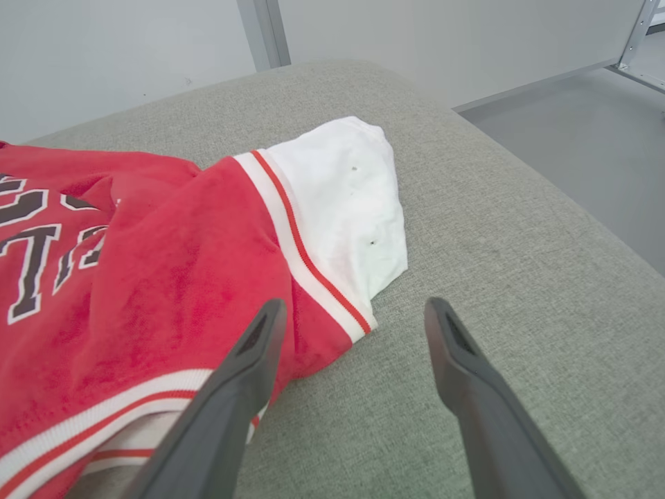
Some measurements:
* **lens-to-spot at pixel (630, 229) distance:** 0.681 m
* **the spot at pixel (488, 436) observed depth:** 0.065 m
* **excess range of the spot at pixel (506, 65) relative to the spot at pixel (305, 215):** 0.638 m
* **the spot at pixel (506, 65) → the spot at pixel (632, 382) length:** 0.902 m
* **the spot at pixel (149, 475) or the spot at pixel (632, 382) farther away:** the spot at pixel (632, 382)
* **measured depth of the spot at pixel (357, 473):** 0.139 m
* **the spot at pixel (149, 475) / the spot at pixel (357, 473) distance:** 0.106 m
* **Euclidean distance the spot at pixel (630, 229) to the spot at pixel (488, 436):** 0.862 m
